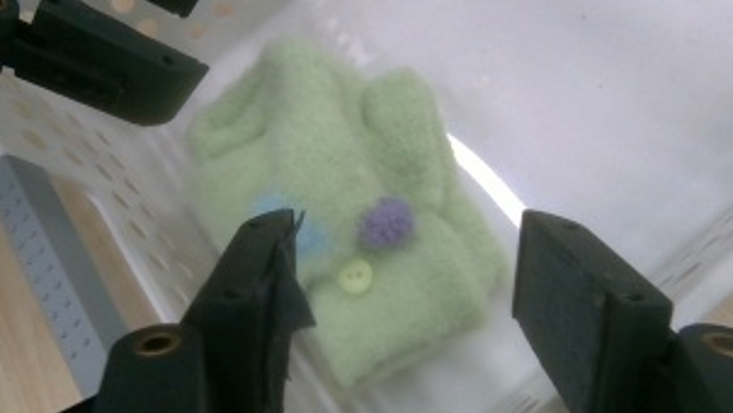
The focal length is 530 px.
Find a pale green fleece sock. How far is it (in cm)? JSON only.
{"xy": [321, 142], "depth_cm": 15.3}
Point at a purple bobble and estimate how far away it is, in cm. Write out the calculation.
Pixel: (387, 224)
Edges: (360, 223), (413, 223)
Span in pixels = 413 - 360 = 53 px
Actual span ≈ 1.6 cm
Depth = focal length · actual span / span in pixels = 530 · 1.6 / 53 = 16.0 cm
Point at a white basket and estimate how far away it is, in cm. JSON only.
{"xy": [639, 54], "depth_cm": 20.1}
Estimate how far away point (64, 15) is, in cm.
11.9
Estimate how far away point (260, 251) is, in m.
0.09
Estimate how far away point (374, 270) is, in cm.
16.1
